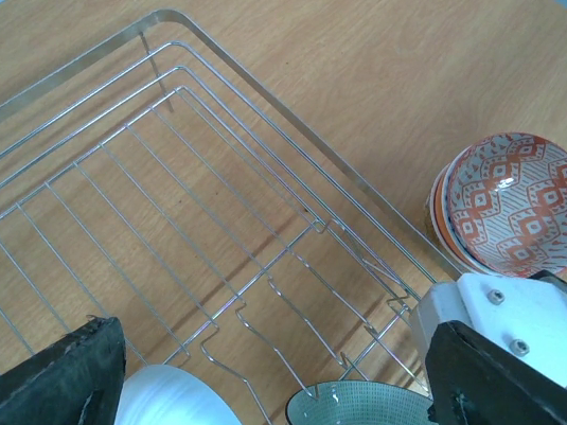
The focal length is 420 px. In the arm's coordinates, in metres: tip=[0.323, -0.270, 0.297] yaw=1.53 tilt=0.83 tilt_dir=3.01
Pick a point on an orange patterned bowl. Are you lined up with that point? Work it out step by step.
Orange patterned bowl: at (520, 212)
Where the gripper would land if lowered straight down: (245, 354)
Gap right in the picture ≈ 0.240 m
Gap up in the picture ≈ 0.121 m
Picture right, in the arm's axes = (cos(yaw), sin(yaw)) = (cos(1.53), sin(1.53)) = (0.041, 0.999)
Picture up, in the arm's axes = (-sin(yaw), cos(yaw)) = (-0.999, 0.041)
Move = gap right × picture right + gap up × picture up = 0.240 × (0.041, 0.999) + 0.121 × (-0.999, 0.041) = (-0.111, 0.245) m
Goal = tip + move = (0.323, -0.270) + (-0.111, 0.245) = (0.212, -0.025) m
Length of the move = √((-0.111)² + 0.245²) = 0.269 m
Lined up (within 0.02 m)? 0.269 ≥ 0.02, so no
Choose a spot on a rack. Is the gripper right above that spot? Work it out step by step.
Rack: at (188, 212)
Where the gripper would land if lowered straight down: (245, 354)
Gap right in the picture ≈ -0.059 m
Gap up in the picture ≈ 0.128 m
Picture right, in the arm's axes = (cos(yaw), sin(yaw)) = (cos(1.53), sin(1.53)) = (0.041, 0.999)
Picture up, in the arm's axes = (-sin(yaw), cos(yaw)) = (-0.999, 0.041)
Move = gap right × picture right + gap up × picture up = -0.059 × (0.041, 0.999) + 0.128 × (-0.999, 0.041) = (-0.130, -0.054) m
Goal = tip + move = (0.323, -0.270) + (-0.130, -0.054) = (0.193, -0.324) m
Length of the move = √((-0.130)² + (-0.054)²) = 0.141 m
Lined up (within 0.02 m)? 0.141 ≥ 0.02, so no
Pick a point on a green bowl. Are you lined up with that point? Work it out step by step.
Green bowl: at (355, 417)
Where the gripper would land if lowered straight down: (245, 354)
Gap right in the picture ≈ 0.080 m
Gap up in the picture ≈ -0.042 m
Picture right, in the arm's axes = (cos(yaw), sin(yaw)) = (cos(1.53), sin(1.53)) = (0.041, 0.999)
Picture up, in the arm's axes = (-sin(yaw), cos(yaw)) = (-0.999, 0.041)
Move = gap right × picture right + gap up × picture up = 0.080 × (0.041, 0.999) + (-0.042) × (-0.999, 0.041) = (0.045, 0.078) m
Goal = tip + move = (0.323, -0.270) + (0.045, 0.078) = (0.368, -0.192) m
Length of the move = √(0.045² + 0.078²) = 0.090 m
Lined up (within 0.02 m)? 0.090 ≥ 0.02, so no
